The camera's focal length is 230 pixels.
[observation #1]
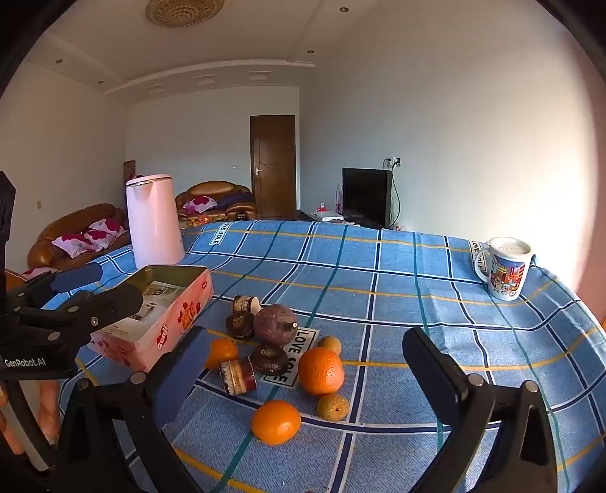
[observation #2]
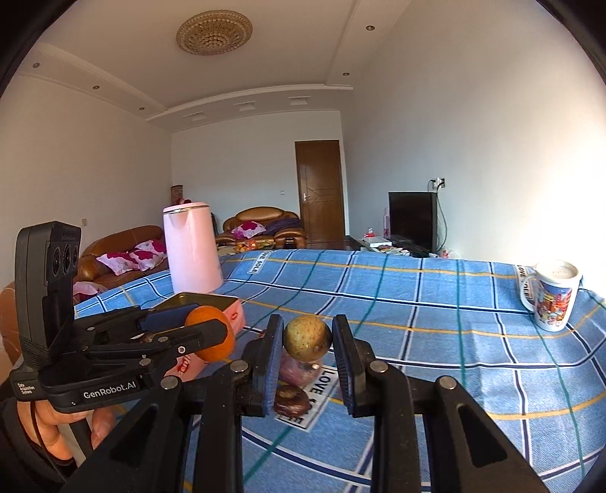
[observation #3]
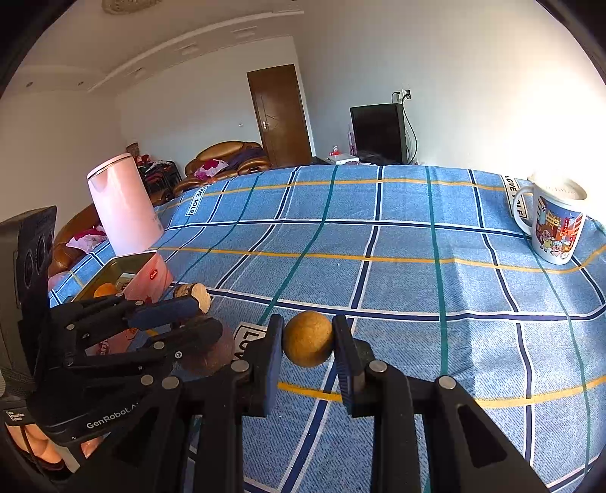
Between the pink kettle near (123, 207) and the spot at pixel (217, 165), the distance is 3.21m.
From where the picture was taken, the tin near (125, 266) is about 0.31m away.
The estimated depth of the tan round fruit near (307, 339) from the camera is 0.10m.
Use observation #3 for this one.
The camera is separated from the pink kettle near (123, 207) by 0.36m.
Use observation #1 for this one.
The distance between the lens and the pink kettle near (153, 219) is 0.43m.
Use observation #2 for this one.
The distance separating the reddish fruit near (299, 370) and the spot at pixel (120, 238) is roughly 3.12m.
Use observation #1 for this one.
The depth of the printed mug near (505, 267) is 0.29m.
